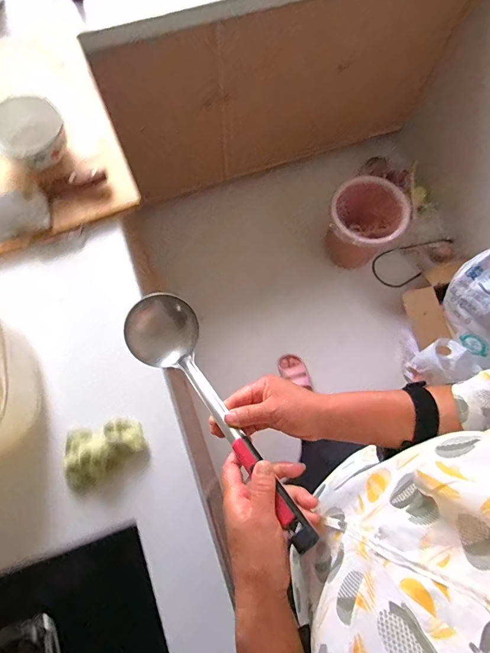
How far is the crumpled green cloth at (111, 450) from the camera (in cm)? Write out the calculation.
Edge pixels: (64, 466), (146, 442)
Real size ≈ 13.7 cm
Size in pixels = sqrt((146 - 64)^2 + (466 - 442)^2) = 85 px
Focal length ≈ 360 px
Depth = focal length * real size / size in pixels = 360 * 13.7 / 85 = 58.0 cm
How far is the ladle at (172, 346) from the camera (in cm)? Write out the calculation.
Edge pixels: (128, 312), (319, 538)
Real size ≈ 33.9 cm
Size in pixels = sqrt((319 - 128)^2 + (538 - 312)^2) = 296 px
Depth = focal length * real size / size in pixels = 360 * 33.9 / 296 = 41.2 cm
